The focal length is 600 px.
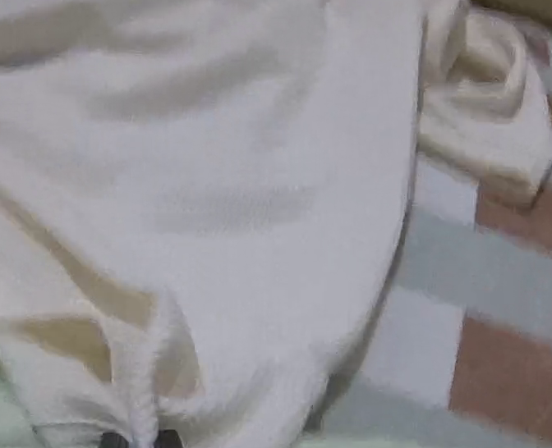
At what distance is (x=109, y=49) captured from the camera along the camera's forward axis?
39.3 cm

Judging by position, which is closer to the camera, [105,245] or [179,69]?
[105,245]

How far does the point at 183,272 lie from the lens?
261mm

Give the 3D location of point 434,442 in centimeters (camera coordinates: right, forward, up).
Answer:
(6.6, 22.7, -8.3)

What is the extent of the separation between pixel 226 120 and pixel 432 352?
0.174 m

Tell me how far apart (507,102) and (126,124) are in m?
0.268

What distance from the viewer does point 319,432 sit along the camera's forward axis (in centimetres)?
22.4

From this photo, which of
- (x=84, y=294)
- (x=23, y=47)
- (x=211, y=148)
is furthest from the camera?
(x=23, y=47)

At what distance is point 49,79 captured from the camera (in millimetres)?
358

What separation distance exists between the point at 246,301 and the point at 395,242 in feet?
0.279

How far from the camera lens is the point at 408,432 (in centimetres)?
23.0

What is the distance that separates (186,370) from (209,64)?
0.756 feet

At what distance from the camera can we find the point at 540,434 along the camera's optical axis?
0.771ft

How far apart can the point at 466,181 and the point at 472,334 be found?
0.383 ft

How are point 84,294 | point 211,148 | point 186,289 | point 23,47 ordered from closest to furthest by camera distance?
point 84,294 → point 186,289 → point 211,148 → point 23,47

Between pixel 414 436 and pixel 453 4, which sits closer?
pixel 414 436

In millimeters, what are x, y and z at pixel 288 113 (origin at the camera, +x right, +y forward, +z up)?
(9, 362, 66)

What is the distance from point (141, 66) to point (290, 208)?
0.145 m

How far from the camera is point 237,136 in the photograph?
1.110 ft

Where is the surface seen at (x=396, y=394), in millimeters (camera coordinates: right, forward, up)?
(51, 242, -68)

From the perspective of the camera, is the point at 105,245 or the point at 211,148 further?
the point at 211,148

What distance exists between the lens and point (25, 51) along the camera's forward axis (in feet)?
1.264

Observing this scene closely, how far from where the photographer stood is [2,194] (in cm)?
24.0
